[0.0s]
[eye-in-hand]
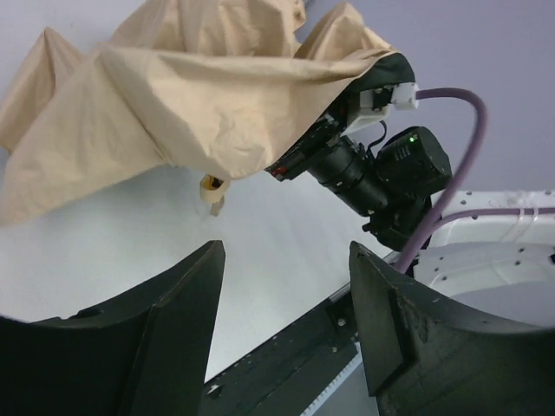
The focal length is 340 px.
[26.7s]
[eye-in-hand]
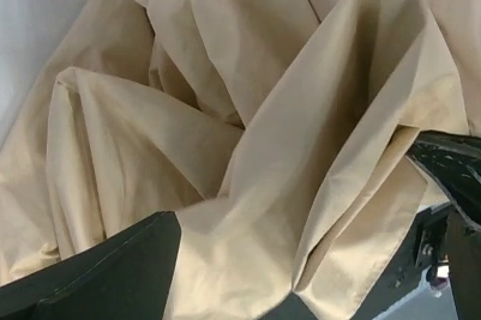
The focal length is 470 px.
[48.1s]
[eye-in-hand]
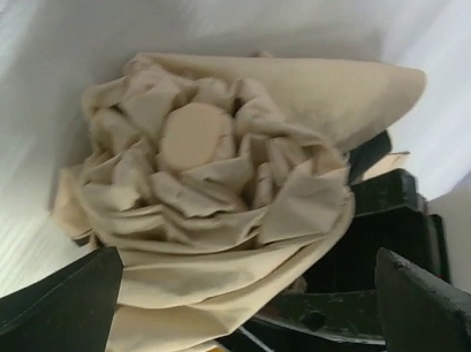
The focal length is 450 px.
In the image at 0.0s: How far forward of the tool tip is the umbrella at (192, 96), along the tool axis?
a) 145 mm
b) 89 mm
a
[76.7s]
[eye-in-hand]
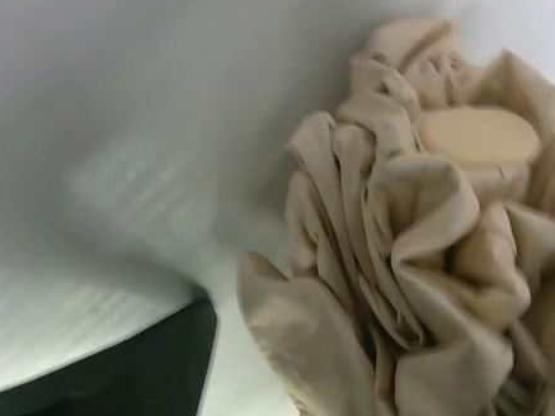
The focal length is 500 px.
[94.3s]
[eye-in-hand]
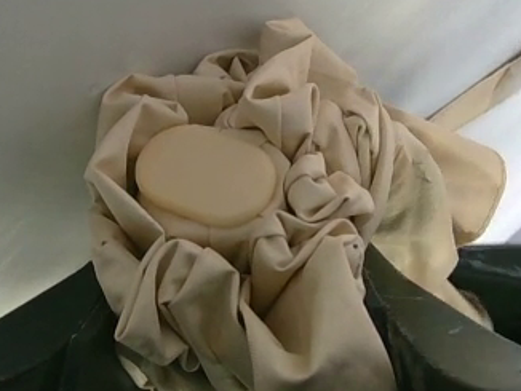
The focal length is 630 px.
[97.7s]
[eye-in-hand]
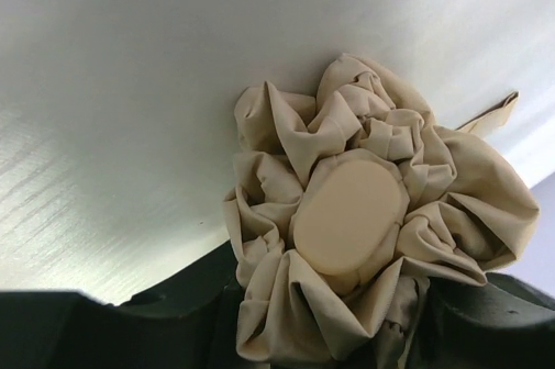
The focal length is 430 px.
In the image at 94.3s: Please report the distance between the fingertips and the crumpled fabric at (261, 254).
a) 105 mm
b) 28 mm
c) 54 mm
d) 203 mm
c
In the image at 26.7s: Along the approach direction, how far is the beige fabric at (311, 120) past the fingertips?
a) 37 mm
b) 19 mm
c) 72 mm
a
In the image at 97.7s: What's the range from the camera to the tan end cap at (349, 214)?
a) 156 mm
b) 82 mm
b
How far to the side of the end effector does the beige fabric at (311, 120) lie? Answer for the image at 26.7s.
1 mm right
